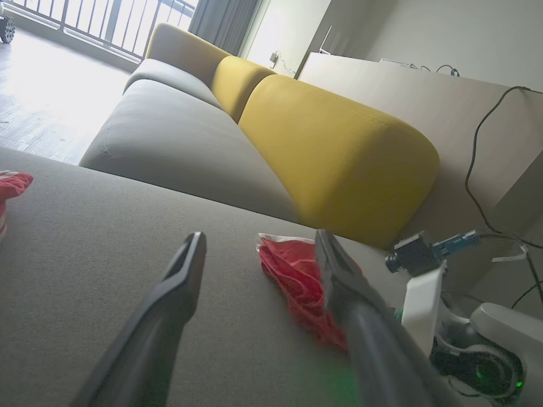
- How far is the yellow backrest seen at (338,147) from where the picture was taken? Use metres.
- Around 0.843 m.
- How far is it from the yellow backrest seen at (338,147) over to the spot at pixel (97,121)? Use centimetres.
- Around 152.2 cm.
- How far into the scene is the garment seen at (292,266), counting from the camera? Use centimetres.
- Around 35.7 cm.
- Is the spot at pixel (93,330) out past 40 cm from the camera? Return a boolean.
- False
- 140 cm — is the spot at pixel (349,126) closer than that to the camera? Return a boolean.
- True
